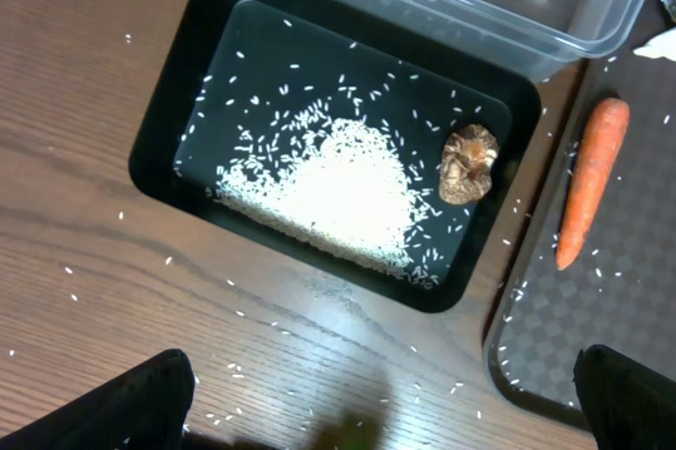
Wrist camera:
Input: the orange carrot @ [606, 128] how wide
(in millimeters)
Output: Roughly 25 mm.
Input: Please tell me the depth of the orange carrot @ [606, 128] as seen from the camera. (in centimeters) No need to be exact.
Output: I'd say 30 cm.
